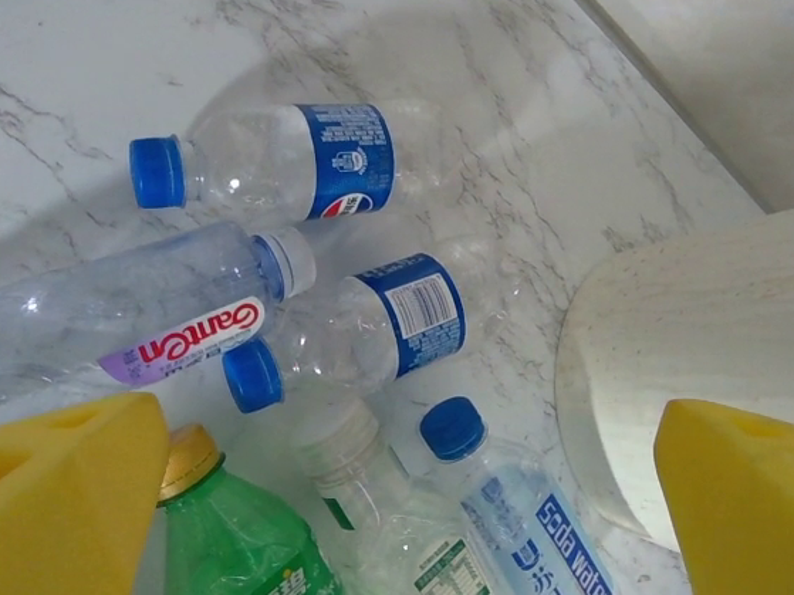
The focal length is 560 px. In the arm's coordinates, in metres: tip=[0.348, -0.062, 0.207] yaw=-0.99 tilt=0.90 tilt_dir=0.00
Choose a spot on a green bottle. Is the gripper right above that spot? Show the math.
Green bottle: pixel (239, 541)
Spot straight below the gripper: (170, 383)
Offset right in the picture ≈ 0.021 m
Offset up in the picture ≈ -0.058 m
Picture right, in the arm's axes = (cos(yaw), sin(yaw)) = (cos(-0.99), sin(-0.99)) = (0.549, -0.836)
Picture up, in the arm's axes = (-sin(yaw), cos(yaw)) = (0.836, 0.549)
Move = offset right * picture right + offset up * picture up = 0.021 * (0.549, -0.836) + (-0.058) * (0.836, 0.549) = (-0.037, -0.049) m
Target = tip + move = (0.348, -0.062) + (-0.037, -0.049) = (0.311, -0.111) m
Distance to move = sqrt((-0.037)^2 + (-0.049)^2) = 0.061 m
Lined up (within 0.02 m)? 0.061 >= 0.02, so no
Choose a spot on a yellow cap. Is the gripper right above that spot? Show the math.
Yellow cap: pixel (195, 453)
Spot straight below the gripper: (170, 383)
Offset right in the picture ≈ 0.004 m
Offset up in the picture ≈ -0.025 m
Picture right, in the arm's axes = (cos(yaw), sin(yaw)) = (cos(-0.99), sin(-0.99)) = (0.549, -0.836)
Picture up, in the arm's axes = (-sin(yaw), cos(yaw)) = (0.836, 0.549)
Move = offset right * picture right + offset up * picture up = 0.004 * (0.549, -0.836) + (-0.025) * (0.836, 0.549) = (-0.019, -0.017) m
Target = tip + move = (0.348, -0.062) + (-0.019, -0.017) = (0.329, -0.079) m
Distance to move = sqrt((-0.019)^2 + (-0.017)^2) = 0.025 m
Lined up (within 0.02 m)? 0.025 >= 0.02, so no
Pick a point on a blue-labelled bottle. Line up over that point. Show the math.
Blue-labelled bottle: pixel (519, 513)
Spot straight below the gripper: (170, 383)
Offset right in the picture ≈ 0.167 m
Offset up in the picture ≈ -0.065 m
Picture right, in the arm's axes = (cos(yaw), sin(yaw)) = (cos(-0.99), sin(-0.99)) = (0.549, -0.836)
Picture up, in the arm's axes = (-sin(yaw), cos(yaw)) = (0.836, 0.549)
Move = offset right * picture right + offset up * picture up = 0.167 * (0.549, -0.836) + (-0.065) * (0.836, 0.549) = (0.037, -0.175) m
Target = tip + move = (0.348, -0.062) + (0.037, -0.175) = (0.385, -0.237) m
Distance to move = sqrt(0.037^2 + (-0.175)^2) = 0.179 m
Lined up before the move (within 0.02 m)? 0.179 >= 0.02, so no
